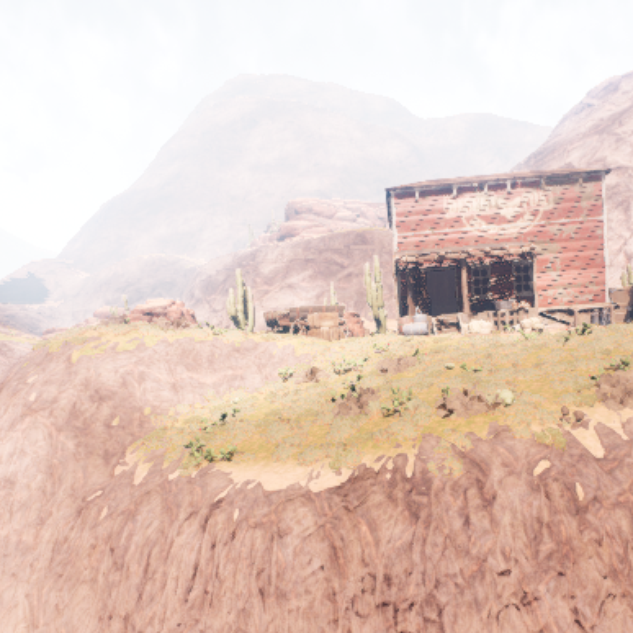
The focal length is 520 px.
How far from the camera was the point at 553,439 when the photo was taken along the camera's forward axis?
9.92 metres

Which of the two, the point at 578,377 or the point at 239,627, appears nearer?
the point at 239,627

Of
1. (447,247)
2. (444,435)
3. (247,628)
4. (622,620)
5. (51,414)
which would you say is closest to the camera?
(622,620)

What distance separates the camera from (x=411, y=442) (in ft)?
36.3

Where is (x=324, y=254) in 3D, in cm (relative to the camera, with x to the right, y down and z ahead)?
(123, -657, 5993)

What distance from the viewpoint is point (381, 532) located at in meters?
9.19

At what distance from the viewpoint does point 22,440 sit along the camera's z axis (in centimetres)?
1485

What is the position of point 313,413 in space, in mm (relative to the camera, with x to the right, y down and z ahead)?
(-47, 2726, 14438)

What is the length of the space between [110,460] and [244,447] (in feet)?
13.1

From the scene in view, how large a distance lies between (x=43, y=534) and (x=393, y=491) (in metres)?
8.87

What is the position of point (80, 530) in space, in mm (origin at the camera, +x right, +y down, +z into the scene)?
(-5598, 5198, 12741)

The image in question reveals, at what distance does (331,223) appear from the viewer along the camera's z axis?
229 ft

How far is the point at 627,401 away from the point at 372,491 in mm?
5815

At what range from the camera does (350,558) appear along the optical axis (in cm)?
909

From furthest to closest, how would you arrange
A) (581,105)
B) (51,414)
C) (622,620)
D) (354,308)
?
(581,105)
(354,308)
(51,414)
(622,620)

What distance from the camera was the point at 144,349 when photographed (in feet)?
62.8

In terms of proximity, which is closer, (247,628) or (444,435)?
(247,628)

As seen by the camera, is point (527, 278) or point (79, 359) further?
point (527, 278)

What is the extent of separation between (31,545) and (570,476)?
490 inches

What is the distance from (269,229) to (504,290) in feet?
194

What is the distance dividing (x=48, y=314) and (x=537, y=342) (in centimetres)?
7887

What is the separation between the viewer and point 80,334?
19859mm

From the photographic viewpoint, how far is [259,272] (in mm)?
63665
